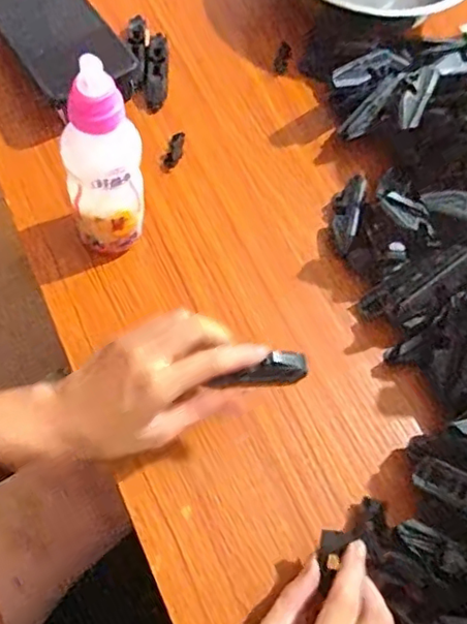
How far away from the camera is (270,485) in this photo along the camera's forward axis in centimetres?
40.6

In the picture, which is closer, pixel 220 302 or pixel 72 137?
pixel 72 137

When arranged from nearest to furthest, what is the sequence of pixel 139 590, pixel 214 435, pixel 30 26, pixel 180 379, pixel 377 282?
pixel 180 379 → pixel 214 435 → pixel 377 282 → pixel 30 26 → pixel 139 590

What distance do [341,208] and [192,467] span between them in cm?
23.8

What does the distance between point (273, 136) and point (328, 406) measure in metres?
0.247

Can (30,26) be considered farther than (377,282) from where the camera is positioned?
Yes

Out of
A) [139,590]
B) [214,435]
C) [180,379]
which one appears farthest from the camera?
[139,590]

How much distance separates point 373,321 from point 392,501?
0.429 feet

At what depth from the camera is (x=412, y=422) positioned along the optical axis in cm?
43.1

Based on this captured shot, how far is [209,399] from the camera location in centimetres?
38.3

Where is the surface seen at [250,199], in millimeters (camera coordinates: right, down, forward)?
(13, -92, 510)

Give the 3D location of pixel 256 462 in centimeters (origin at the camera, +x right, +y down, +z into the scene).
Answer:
(1.5, 10.2, 41.2)

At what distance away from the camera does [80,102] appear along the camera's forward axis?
35.2 cm

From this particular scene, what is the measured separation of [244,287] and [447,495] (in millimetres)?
206

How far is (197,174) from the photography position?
20.33 inches

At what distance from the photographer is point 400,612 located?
1.214 ft

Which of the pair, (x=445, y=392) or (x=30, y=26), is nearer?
(x=445, y=392)

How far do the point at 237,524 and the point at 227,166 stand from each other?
291 mm

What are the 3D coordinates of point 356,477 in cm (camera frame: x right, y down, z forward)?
(8.3, 11.2, 41.4)

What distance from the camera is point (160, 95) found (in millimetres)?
538

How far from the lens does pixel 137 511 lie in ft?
1.258

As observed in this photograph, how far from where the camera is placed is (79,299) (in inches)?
17.67

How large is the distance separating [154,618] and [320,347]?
32.9cm
